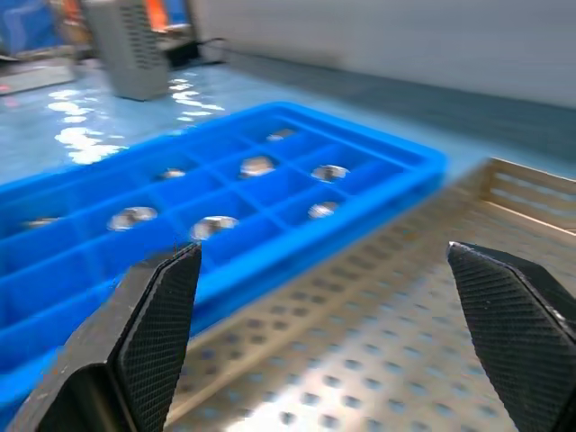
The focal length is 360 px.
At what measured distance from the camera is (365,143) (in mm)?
315

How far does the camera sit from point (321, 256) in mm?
205

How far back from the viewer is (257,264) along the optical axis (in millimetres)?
182

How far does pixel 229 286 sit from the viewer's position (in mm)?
172

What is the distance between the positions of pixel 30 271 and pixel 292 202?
0.174m

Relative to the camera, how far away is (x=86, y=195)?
31.8 cm

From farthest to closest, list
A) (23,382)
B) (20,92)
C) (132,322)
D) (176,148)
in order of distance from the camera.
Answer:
(20,92)
(176,148)
(23,382)
(132,322)

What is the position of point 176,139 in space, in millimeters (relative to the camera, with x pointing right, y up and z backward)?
(-100, 79, -350)

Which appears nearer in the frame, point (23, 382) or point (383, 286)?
point (23, 382)

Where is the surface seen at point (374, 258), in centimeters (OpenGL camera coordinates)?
(6.3, -2.6, -23.1)

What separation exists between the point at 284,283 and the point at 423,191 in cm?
12.1

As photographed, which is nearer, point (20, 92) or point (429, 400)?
point (429, 400)

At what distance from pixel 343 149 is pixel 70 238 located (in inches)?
9.49

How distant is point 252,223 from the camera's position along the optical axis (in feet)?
0.793

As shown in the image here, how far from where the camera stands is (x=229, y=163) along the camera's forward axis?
13.05 inches

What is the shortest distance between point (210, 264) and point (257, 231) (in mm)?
39

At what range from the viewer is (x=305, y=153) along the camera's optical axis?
1.182 ft

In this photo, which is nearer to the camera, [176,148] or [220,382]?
[220,382]

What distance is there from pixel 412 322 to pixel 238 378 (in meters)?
0.104

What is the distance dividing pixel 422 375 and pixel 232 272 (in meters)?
0.109

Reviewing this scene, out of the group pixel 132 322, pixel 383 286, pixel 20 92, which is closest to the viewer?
pixel 132 322

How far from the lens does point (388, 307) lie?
217mm

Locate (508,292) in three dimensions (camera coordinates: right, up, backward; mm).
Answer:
(50, -16, -75)
